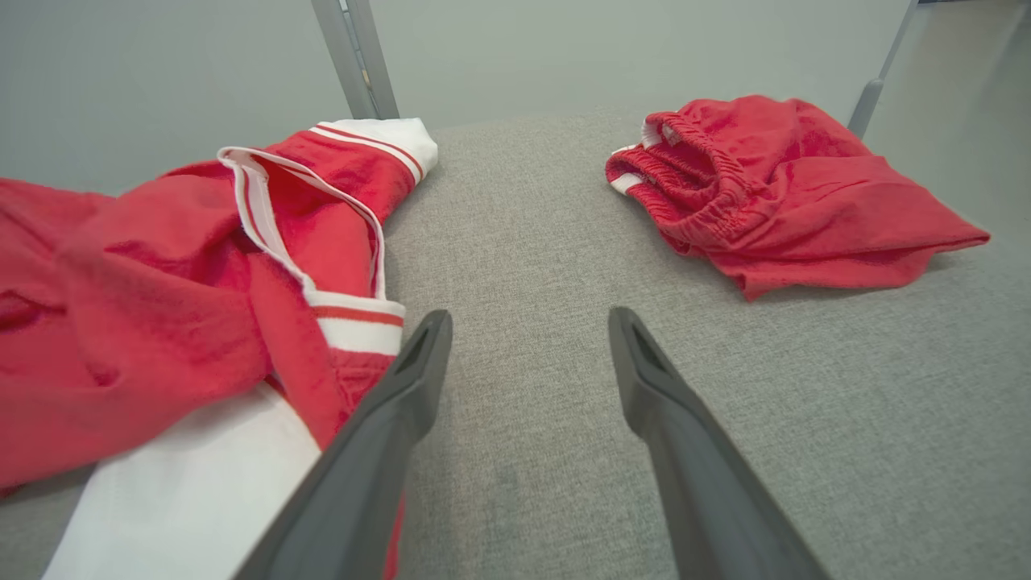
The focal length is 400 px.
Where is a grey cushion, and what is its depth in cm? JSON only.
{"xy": [860, 385], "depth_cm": 16.7}
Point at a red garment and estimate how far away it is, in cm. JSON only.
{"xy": [768, 194], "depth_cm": 19.1}
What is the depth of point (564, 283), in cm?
21.3
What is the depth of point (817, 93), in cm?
78.8
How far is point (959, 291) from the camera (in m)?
0.198
